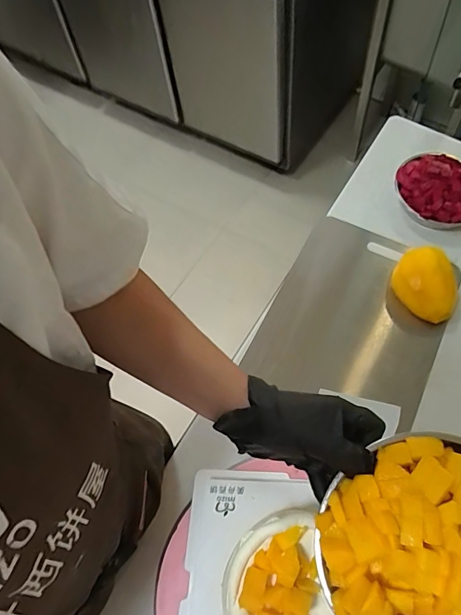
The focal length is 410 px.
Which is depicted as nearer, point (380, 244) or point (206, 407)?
point (206, 407)

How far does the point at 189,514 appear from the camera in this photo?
0.42m

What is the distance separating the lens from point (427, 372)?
636mm

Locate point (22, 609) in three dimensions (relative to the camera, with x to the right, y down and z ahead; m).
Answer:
(-0.154, 0.227, 0.293)

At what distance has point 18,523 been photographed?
278mm

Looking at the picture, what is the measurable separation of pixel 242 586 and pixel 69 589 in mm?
145

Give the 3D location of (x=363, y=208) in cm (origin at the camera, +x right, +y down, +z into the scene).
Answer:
(27.0, -18.3, 83.1)

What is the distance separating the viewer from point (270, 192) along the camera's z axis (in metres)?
2.22

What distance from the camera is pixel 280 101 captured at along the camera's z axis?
198.6cm

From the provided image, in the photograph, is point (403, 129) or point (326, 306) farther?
point (403, 129)

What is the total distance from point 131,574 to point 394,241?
72.7cm

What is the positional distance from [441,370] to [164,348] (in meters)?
0.49

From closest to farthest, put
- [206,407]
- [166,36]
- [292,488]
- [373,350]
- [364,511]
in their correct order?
1. [364,511]
2. [206,407]
3. [292,488]
4. [373,350]
5. [166,36]

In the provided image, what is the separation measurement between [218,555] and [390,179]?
76.4cm

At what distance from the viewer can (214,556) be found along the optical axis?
0.39m

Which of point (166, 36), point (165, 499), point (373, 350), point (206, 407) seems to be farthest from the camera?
point (166, 36)

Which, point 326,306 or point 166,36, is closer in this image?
point 326,306

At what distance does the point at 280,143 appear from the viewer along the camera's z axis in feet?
6.95

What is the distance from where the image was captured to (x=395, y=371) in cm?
65.1

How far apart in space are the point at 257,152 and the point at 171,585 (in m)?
2.09

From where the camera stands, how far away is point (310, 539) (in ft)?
1.14

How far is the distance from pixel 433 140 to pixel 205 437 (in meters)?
0.79

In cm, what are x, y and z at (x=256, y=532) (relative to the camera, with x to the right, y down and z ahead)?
(2.4, 21.0, 34.6)
